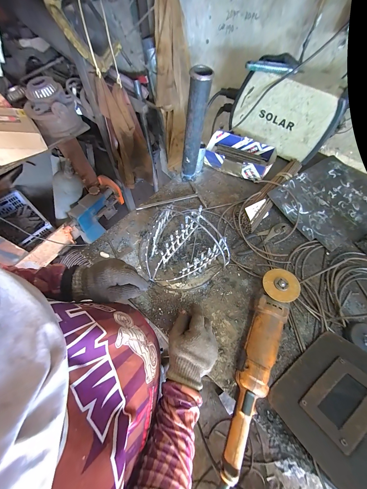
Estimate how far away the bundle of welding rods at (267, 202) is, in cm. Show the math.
Edge pixels: (296, 159), (243, 230)
Actual size ≈ 30.1 cm
Size in the image = √((296 − 243)² + (230 − 159)²) = 89 px
Focal length ≈ 180 px
Distance from the camera = focal length × actual size ÷ size in the image = 180 × 30.1 ÷ 89 = 60.9 cm
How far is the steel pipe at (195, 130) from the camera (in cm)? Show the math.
Edge pixels: (202, 65), (192, 180)
Actual size ≈ 33.8 cm
Size in the image = √((202 − 192)² + (180 − 65)²) = 115 px
Distance from the camera = focal length × actual size ÷ size in the image = 180 × 33.8 ÷ 115 = 52.9 cm
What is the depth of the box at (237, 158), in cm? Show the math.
Edge pixels: (206, 145), (271, 167)
Actual size ≈ 25.6 cm
Size in the image = √((271 − 206)² + (167 − 145)²) = 69 px
Distance from the camera = focal length × actual size ÷ size in the image = 180 × 25.6 ÷ 69 = 66.8 cm
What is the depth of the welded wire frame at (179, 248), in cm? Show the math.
Edge pixels: (138, 250), (229, 250)
Actual size ≈ 23.8 cm
Size in the image = 229 − 138 = 91 px
Distance from the camera = focal length × actual size ÷ size in the image = 180 × 23.8 ÷ 91 = 47.1 cm
